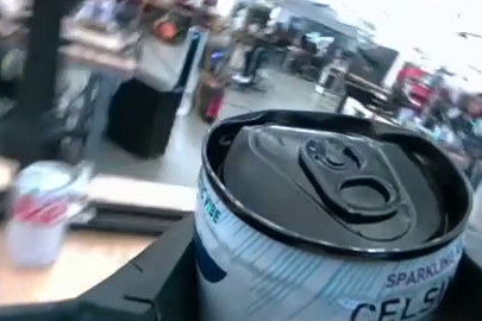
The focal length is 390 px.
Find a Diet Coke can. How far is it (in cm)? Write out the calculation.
Location: (49, 189)
Endpoints: (38, 267), (55, 162)
Size in the image = √((55 - 38)² + (267 - 162)²) = 106 px
Real size ≈ 13.6 cm
Depth = focal length · real size / size in the image = 390 · 13.6 / 106 = 50.0 cm
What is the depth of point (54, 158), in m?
0.505
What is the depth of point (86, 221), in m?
0.589
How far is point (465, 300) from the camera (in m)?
0.078
